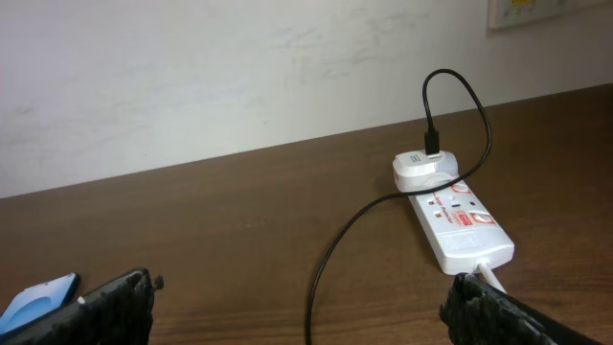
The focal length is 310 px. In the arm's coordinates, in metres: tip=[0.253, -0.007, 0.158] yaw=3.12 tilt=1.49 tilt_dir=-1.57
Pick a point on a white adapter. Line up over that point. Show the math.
White adapter: pixel (473, 247)
Where the gripper would land: below the image
Error right in the image ≈ 0.125 m
Error up in the image ≈ 0.148 m
Image right, in the arm's axes = (cos(yaw), sin(yaw)) = (cos(3.12), sin(3.12)) = (-1.000, 0.022)
Image up, in the arm's axes = (-sin(yaw), cos(yaw)) = (-0.022, -1.000)
Move = error right × image right + error up × image up = 0.125 × (-1.000, 0.022) + 0.148 × (-0.022, -1.000) = (-0.128, -0.145) m
Target = tip + move = (0.253, -0.007) + (-0.128, -0.145) = (0.125, -0.152) m
Distance to move = √((-0.128)² + (-0.145)²) = 0.193 m
Lined up already (within 0.02 m)? 0.193 ≥ 0.02, so no
